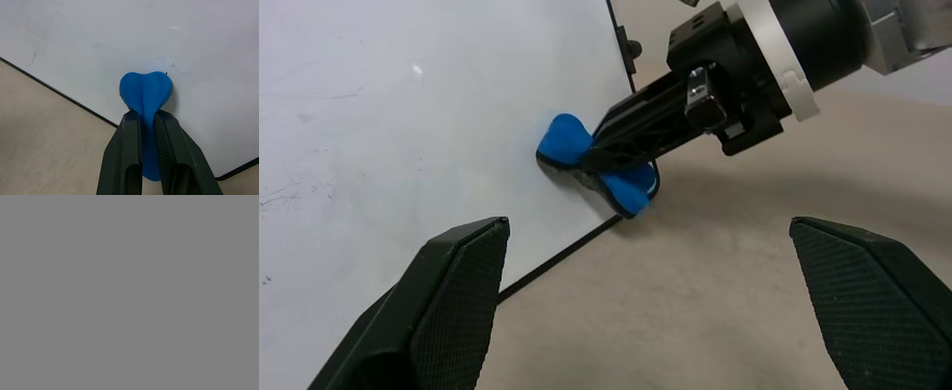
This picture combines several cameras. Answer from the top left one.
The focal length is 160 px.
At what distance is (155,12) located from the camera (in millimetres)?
92

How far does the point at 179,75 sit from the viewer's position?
106 millimetres

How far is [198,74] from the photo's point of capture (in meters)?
0.100

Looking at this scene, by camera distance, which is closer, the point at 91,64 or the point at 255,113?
the point at 255,113

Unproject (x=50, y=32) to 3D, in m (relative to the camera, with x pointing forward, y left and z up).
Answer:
(0.129, 0.063, 0.053)

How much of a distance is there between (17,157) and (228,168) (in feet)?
0.554

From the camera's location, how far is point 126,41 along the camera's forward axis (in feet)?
0.354

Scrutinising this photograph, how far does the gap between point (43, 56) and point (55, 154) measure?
89mm

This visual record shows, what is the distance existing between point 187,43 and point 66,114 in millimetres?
123

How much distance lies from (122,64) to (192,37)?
0.050 meters

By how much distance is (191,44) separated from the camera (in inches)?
3.66

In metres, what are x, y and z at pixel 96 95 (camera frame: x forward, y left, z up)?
(0.146, 0.028, 0.002)

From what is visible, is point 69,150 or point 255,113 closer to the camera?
point 255,113

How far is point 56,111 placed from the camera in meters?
0.156

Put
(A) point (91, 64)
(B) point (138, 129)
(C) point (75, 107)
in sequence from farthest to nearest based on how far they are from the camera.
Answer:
(C) point (75, 107), (A) point (91, 64), (B) point (138, 129)

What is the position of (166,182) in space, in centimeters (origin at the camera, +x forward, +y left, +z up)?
(6.7, -1.7, -3.6)

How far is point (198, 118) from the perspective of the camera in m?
0.112

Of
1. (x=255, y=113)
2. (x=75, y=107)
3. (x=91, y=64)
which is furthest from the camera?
(x=75, y=107)

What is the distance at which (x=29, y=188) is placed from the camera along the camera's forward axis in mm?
126

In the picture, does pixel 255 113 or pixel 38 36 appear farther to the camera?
pixel 38 36

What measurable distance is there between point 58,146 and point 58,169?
19 mm

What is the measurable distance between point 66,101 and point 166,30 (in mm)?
116

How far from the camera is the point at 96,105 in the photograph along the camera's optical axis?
6.02 inches
